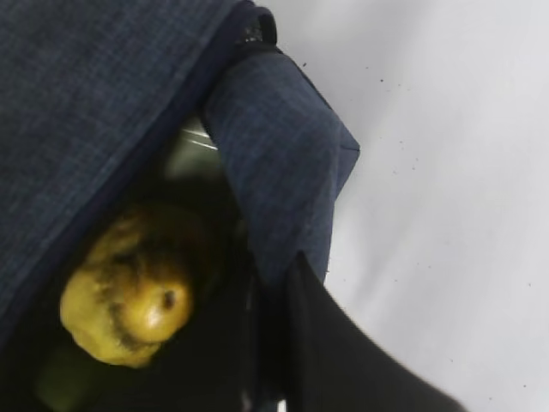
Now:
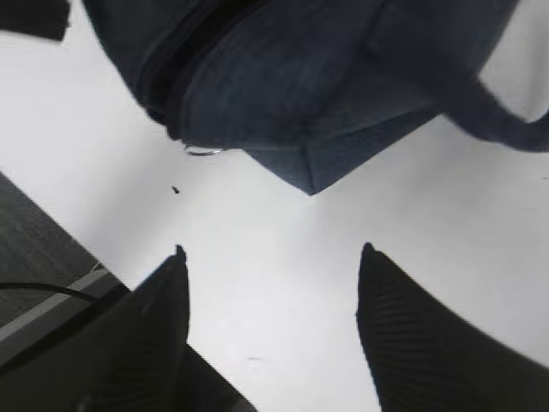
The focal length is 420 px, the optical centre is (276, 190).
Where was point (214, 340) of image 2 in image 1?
out of view
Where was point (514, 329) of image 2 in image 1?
out of view
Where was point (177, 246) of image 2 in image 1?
out of view
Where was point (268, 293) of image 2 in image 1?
out of view
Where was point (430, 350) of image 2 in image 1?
on the gripper
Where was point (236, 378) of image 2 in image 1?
out of view
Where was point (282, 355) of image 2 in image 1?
out of view
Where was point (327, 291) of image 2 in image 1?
out of view
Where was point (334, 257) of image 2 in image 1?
out of view
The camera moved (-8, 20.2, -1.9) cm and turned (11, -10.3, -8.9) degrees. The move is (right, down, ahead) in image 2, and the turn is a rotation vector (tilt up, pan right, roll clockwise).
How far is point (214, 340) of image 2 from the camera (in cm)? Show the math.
In image 1: out of view, so can't triangulate
Estimated depth ~ 29.7 cm
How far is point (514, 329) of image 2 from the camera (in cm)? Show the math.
In image 1: out of view, so can't triangulate
Estimated depth ~ 26.3 cm
